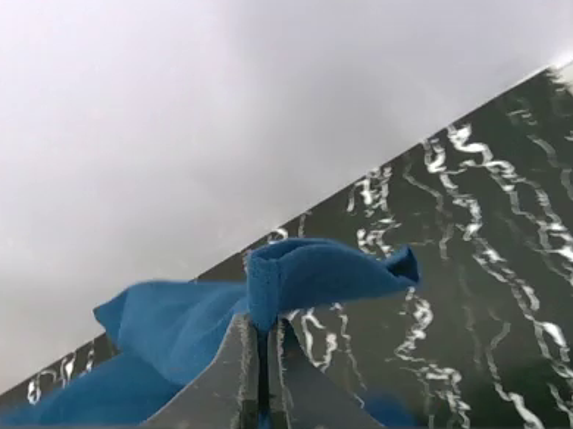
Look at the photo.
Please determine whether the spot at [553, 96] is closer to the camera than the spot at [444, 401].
No
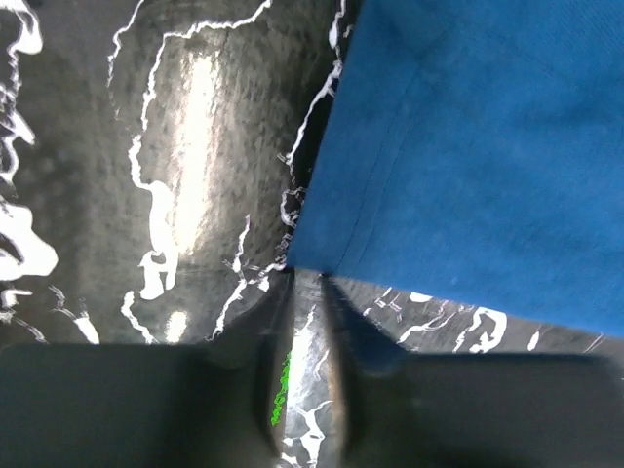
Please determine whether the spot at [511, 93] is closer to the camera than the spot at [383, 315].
Yes
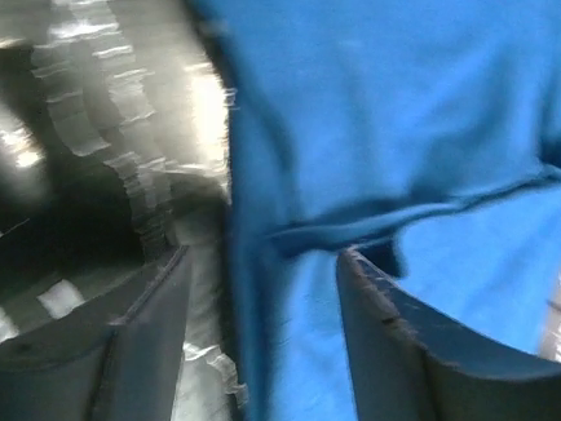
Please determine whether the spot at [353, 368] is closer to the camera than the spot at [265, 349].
Yes
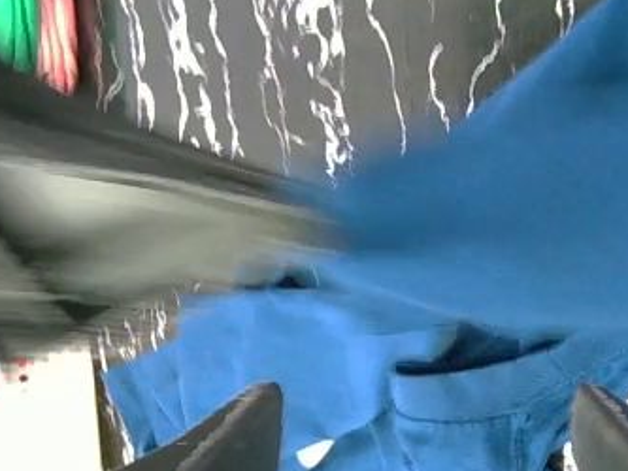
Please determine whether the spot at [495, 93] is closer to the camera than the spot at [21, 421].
Yes
